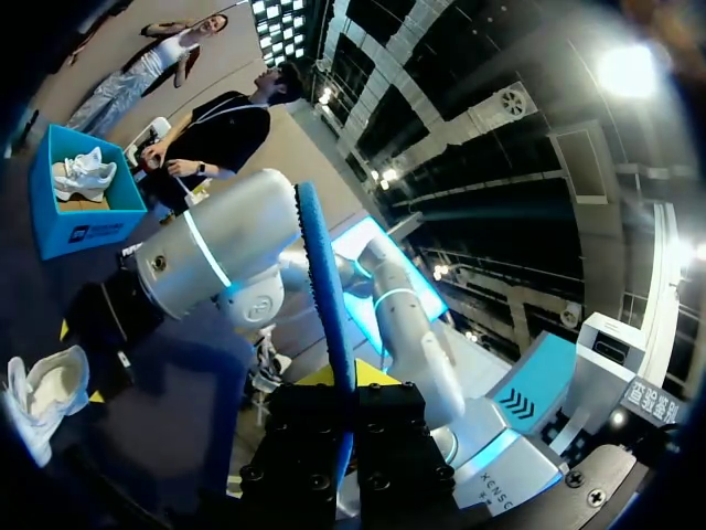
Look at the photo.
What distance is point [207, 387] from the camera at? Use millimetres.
approximately 526 millimetres
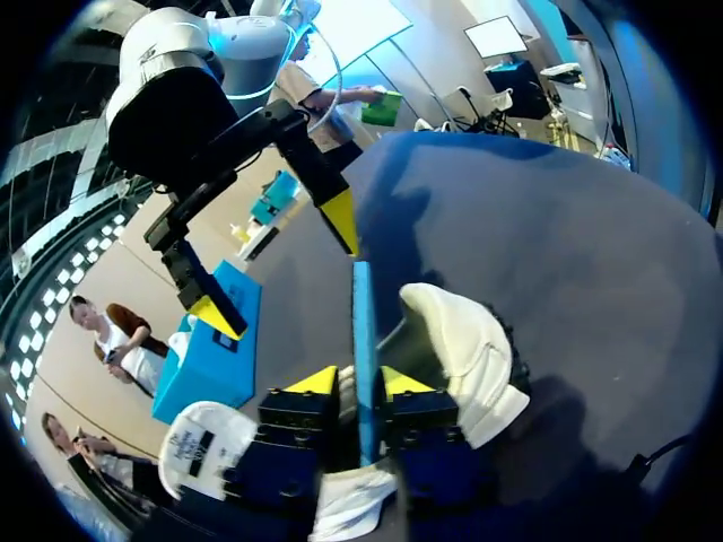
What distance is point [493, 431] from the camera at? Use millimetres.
approximately 118 millimetres
